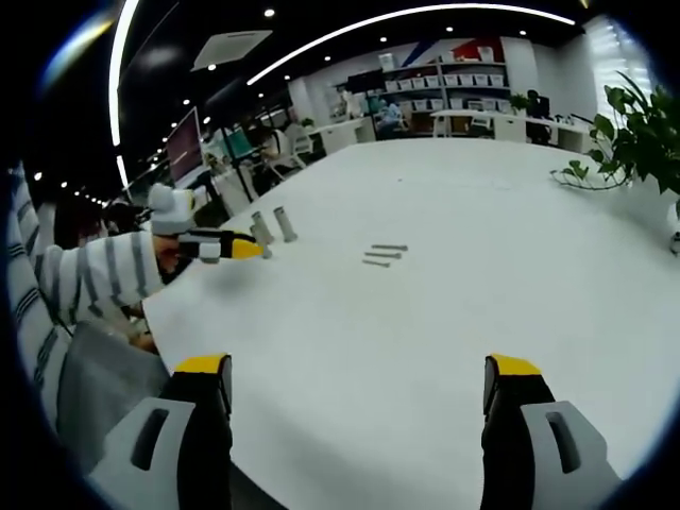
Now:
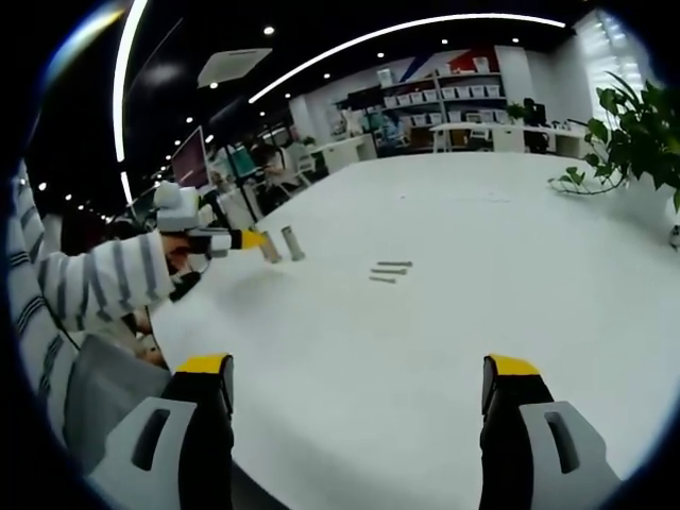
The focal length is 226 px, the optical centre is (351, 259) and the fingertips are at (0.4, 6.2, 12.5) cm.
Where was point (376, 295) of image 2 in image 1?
[370, 279]
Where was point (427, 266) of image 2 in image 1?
[424, 251]
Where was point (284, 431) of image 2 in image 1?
[279, 423]
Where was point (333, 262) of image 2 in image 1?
[326, 245]
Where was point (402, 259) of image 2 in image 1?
[397, 243]
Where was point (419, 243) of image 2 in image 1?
[416, 227]
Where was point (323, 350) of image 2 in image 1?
[315, 337]
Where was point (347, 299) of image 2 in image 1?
[340, 283]
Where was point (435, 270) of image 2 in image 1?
[431, 255]
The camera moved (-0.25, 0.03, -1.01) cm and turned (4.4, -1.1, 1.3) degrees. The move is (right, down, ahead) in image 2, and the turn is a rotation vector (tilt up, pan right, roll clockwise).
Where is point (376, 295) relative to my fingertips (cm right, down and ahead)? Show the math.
In image 1: (370, 279)
Lens distortion: small
Corrected for the turn = (370, 279) rotated by (-4.4, 1.1, -1.3) degrees = (375, 296)
Disparity in x = 375 - 376 = -1 px, too small to triangulate
Depth by eye ≈ 28.5 cm
Right of the camera = (x - centre x) * depth / focal length = (376 - 351) * 28.5 / 226 = 3.2 cm
Down from the camera = (y - centre y) * depth / focal length = (295 - 259) * 28.5 / 226 = 4.5 cm
Offset = (right, down, depth) - fingertips = (3.2, 4.5, 28.5) - (0.4, 6.2, 12.5) = (2.8, -1.7, 16.0) cm
Would the fingertips close on that exact spot? no
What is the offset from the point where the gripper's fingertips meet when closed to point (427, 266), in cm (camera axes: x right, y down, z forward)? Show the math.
In image 1: (424, 251)
Lens distortion: small
Corrected for the turn = (424, 251) rotated by (-4.4, 1.1, -1.3) degrees = (429, 267)
Disparity in x = 429 - 427 = 2 px, too small to triangulate
Depth by eye ≈ 30.3 cm
Right of the camera ≈ 10.7 cm
Down from the camera ≈ 0.9 cm
Offset = (right, down, depth) - fingertips = (10.7, 0.9, 30.3) - (0.4, 6.2, 12.5) = (10.3, -5.3, 17.8) cm
Would the fingertips close on that exact spot? no
